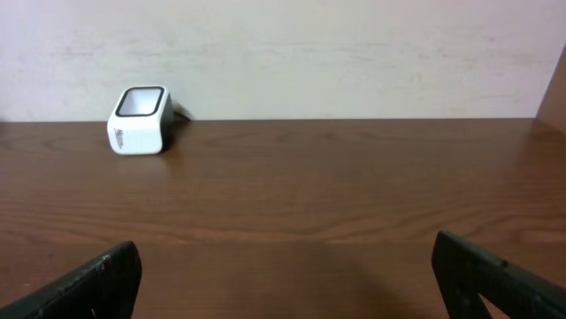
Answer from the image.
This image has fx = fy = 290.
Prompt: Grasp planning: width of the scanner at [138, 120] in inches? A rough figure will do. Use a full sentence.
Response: The real-world width of the scanner at [138, 120] is close to 4 inches.

